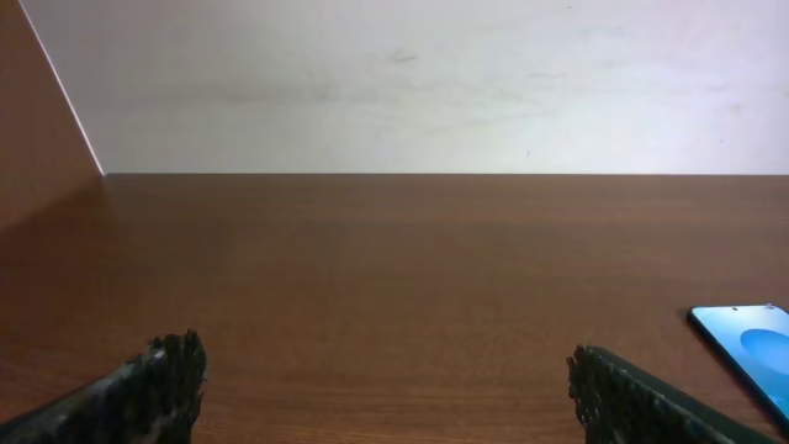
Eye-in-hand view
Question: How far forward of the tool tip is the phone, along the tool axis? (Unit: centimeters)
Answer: approx. 17.9 centimeters

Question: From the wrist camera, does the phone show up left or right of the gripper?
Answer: right

